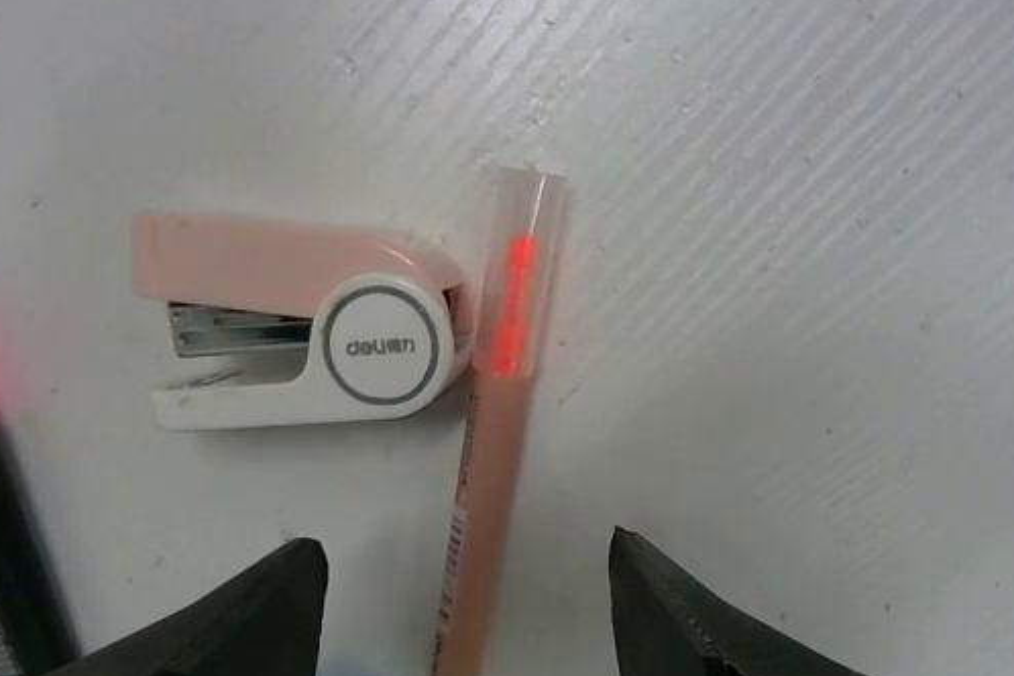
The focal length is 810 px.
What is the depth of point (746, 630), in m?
0.096
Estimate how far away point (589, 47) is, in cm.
14.6
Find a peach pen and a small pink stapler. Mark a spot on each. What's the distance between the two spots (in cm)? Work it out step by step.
Peach pen: at (528, 200), depth ≈ 15.5 cm
Small pink stapler: at (349, 326), depth ≈ 14.0 cm
Difference across the image ≈ 4.1 cm
Depth difference = 15.5 - 14.0 = 1.5 cm
Straight-line distance = √(difference across the image² + depth difference²) = √(4.1² + 1.5²) = 4.4 cm
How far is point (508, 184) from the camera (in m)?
0.155
